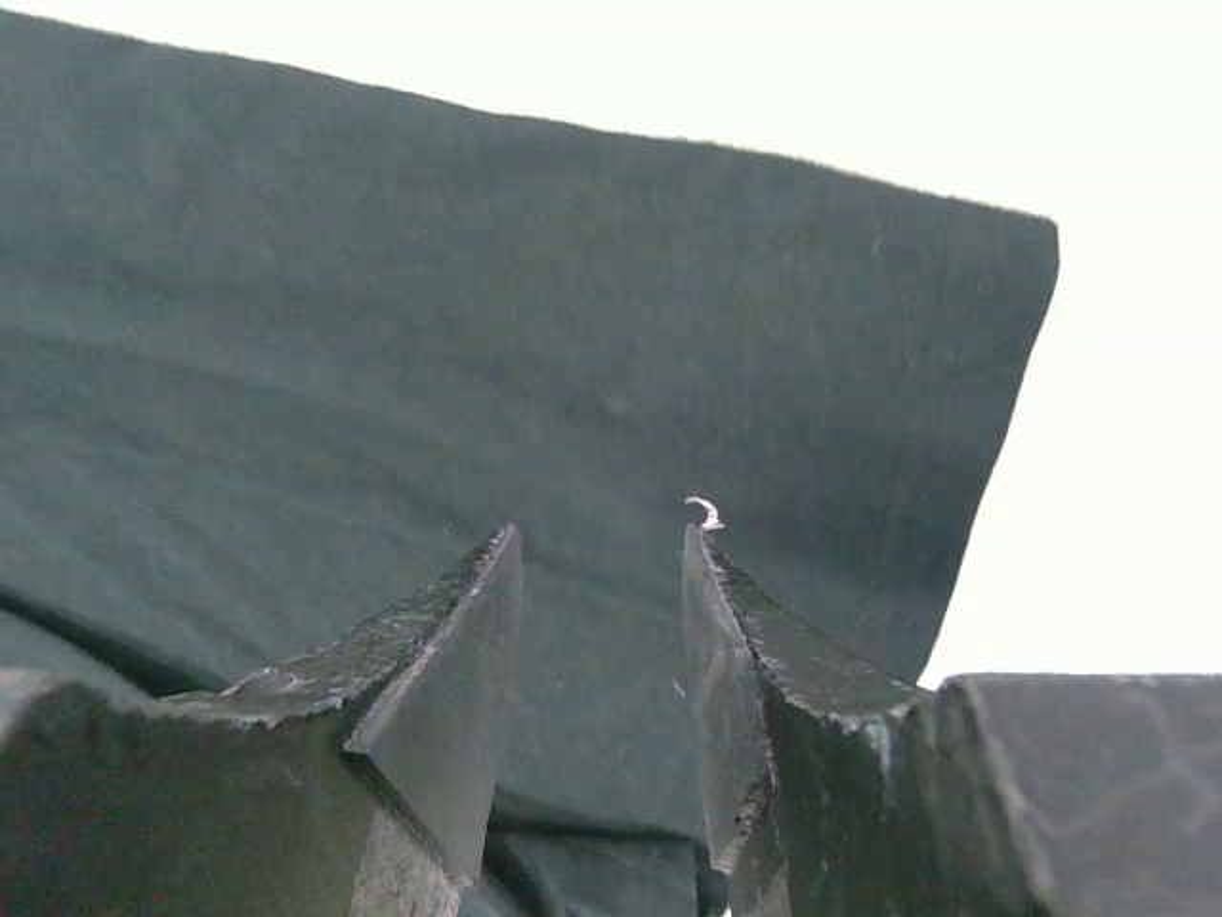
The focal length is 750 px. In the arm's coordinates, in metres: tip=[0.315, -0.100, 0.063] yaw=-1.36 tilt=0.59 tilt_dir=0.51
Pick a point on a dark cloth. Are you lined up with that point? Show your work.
Dark cloth: pixel (333, 329)
Spot straight below the gripper: (647, 464)
Offset right in the picture ≈ -0.087 m
Offset up in the picture ≈ 0.033 m
Picture right, in the arm's axes = (cos(yaw), sin(yaw)) = (cos(-1.36), sin(-1.36)) = (0.209, -0.978)
Picture up, in the arm's axes = (-sin(yaw), cos(yaw)) = (0.978, 0.209)
Move = offset right × picture right + offset up × picture up = -0.087 × (0.209, -0.978) + 0.033 × (0.978, 0.209) = (0.014, 0.092) m
Target = tip + move = (0.315, -0.100) + (0.014, 0.092) = (0.329, -0.008) m
Length of the move = √(0.014² + 0.092²) = 0.093 m
Lined up (within 0.02 m)? 0.093 ≥ 0.02, so no
